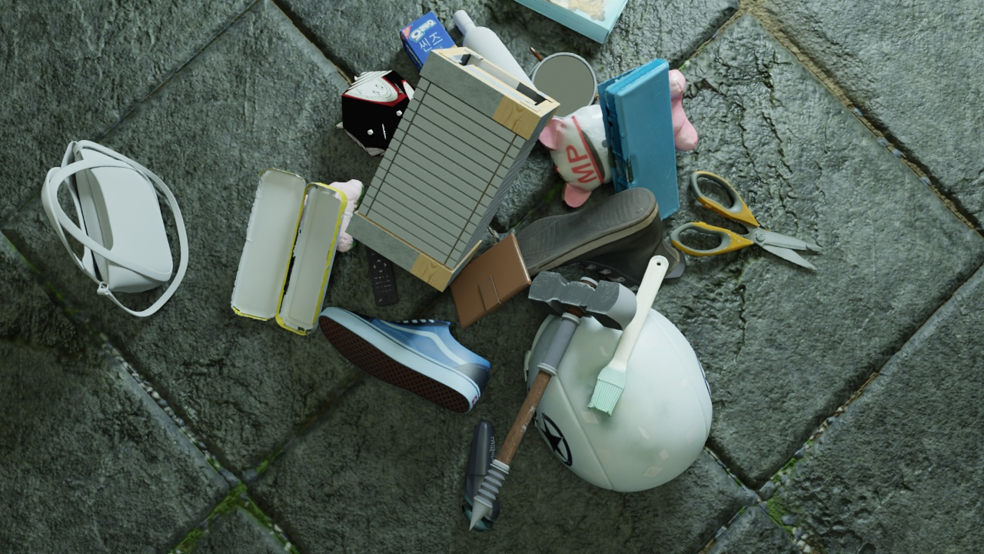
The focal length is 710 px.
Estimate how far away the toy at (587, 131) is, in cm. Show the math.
Edges: (539, 141), (685, 80)
Physical span parallel to the image plane ≈ 21.7 cm
Apparent span = √((685 - 539)² + (141 - 80)²) = 158 px
Depth = focal length × physical span / apparent span = 710 × 21.7 / 158 = 97.5 cm
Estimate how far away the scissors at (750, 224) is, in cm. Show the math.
Edges: (681, 225), (814, 269)
Physical span parallel to the image plane ≈ 19.8 cm
Apparent span = √((814 - 681)² + (269 - 225)²) = 140 px
Depth = focal length × physical span / apparent span = 710 × 19.8 / 140 = 100.4 cm
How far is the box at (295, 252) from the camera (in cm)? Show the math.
Edges: (299, 175), (264, 320)
Physical span parallel to the image plane ≈ 20.1 cm
Apparent span = √((299 - 264)² + (320 - 175)²) = 149 px
Depth = focal length × physical span / apparent span = 710 × 20.1 / 149 = 95.8 cm
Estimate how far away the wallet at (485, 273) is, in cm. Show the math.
Edges: (513, 231), (461, 328)
Physical span parallel to the image plane ≈ 14.7 cm
Apparent span = √((513 - 461)² + (328 - 231)²) = 110 px
Depth = focal length × physical span / apparent span = 710 × 14.7 / 110 = 94.9 cm
